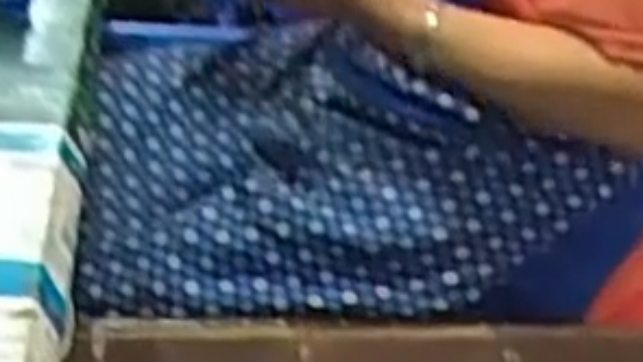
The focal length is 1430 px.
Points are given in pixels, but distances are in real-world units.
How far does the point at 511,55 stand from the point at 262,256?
0.878ft

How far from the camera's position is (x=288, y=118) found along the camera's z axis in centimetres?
136.0

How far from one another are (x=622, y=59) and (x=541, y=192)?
168mm

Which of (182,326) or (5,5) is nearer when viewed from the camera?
(5,5)

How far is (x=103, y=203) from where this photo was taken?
136.5cm

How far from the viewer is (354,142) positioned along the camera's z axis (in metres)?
1.21

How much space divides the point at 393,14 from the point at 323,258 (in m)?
0.20

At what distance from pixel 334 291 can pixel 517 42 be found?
25.0cm

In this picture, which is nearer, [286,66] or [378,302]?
[378,302]

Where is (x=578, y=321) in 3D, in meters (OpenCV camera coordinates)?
(0.210, 0.115, 1.164)

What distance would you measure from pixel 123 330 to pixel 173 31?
689 mm

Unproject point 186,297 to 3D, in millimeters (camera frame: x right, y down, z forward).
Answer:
(-111, 96, 1174)

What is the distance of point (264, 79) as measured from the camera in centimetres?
149.2

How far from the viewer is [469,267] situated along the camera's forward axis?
3.738ft

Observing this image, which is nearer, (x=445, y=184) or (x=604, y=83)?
(x=604, y=83)

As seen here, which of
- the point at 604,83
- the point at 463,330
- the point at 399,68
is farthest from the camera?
the point at 399,68

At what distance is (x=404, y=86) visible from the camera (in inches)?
49.75

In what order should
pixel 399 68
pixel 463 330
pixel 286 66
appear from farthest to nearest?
1. pixel 286 66
2. pixel 399 68
3. pixel 463 330

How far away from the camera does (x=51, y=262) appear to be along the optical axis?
2.171 feet

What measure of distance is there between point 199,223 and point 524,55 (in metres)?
0.32

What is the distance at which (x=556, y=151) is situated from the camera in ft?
3.73

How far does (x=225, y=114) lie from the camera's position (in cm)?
144.6

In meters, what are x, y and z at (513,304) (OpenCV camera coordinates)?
(0.155, 0.099, 1.147)
